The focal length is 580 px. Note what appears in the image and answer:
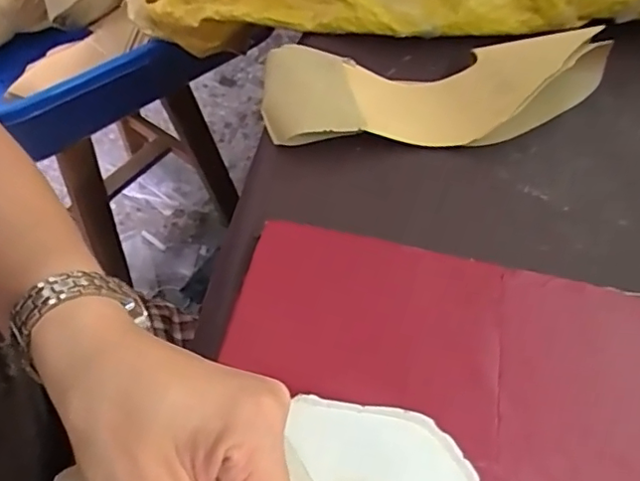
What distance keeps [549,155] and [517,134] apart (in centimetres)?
2.8

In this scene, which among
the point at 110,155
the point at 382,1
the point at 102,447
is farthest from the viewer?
the point at 110,155

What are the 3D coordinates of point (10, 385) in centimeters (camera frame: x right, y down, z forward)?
(-19.4, 9.0, 36.4)

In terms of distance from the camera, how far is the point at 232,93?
53.94 inches

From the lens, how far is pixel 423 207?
1.375ft

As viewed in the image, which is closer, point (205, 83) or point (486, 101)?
point (486, 101)

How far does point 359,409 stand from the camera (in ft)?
0.949

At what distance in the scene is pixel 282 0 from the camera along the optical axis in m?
0.498

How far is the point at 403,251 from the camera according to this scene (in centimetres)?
34.7

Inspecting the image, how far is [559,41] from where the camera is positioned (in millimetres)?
420

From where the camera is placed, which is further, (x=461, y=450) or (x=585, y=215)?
(x=585, y=215)

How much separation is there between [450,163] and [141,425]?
11.59 inches

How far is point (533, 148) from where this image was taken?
0.424 metres

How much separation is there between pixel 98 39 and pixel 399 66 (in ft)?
1.320

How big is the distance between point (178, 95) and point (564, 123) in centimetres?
60.7

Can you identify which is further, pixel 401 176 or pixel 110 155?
pixel 110 155

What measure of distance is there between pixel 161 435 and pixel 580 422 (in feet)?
0.699

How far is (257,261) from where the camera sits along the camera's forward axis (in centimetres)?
34.6

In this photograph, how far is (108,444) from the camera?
7.70 inches

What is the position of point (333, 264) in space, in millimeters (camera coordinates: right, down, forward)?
(8, 14, 344)

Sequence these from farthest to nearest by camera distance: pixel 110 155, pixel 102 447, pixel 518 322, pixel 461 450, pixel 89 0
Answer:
pixel 110 155 → pixel 89 0 → pixel 518 322 → pixel 461 450 → pixel 102 447

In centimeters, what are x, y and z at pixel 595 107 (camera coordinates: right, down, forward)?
(21.0, -10.1, 44.3)

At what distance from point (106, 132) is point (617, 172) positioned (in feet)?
3.567
